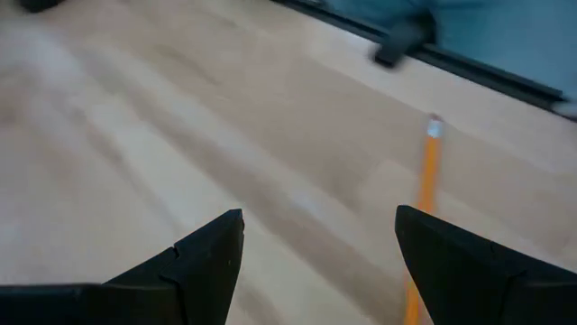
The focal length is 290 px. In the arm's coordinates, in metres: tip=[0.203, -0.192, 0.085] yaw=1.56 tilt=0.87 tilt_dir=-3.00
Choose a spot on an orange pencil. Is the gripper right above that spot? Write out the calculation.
Orange pencil: pixel (431, 158)
Where the gripper would land: (333, 263)
Offset right in the picture ≈ 0.074 m
Offset up in the picture ≈ 0.067 m
Picture right, in the arm's axes = (cos(yaw), sin(yaw)) = (cos(1.56), sin(1.56)) = (0.011, 1.000)
Picture up, in the arm's axes = (-sin(yaw), cos(yaw)) = (-1.000, 0.011)
Move = offset right × picture right + offset up × picture up = 0.074 × (0.011, 1.000) + 0.067 × (-1.000, 0.011) = (-0.066, 0.075) m
Target = tip + move = (0.203, -0.192) + (-0.066, 0.075) = (0.137, -0.117) m
Distance to move = √((-0.066)² + 0.075²) = 0.100 m
Lined up (within 0.02 m)? 0.100 ≥ 0.02, so no
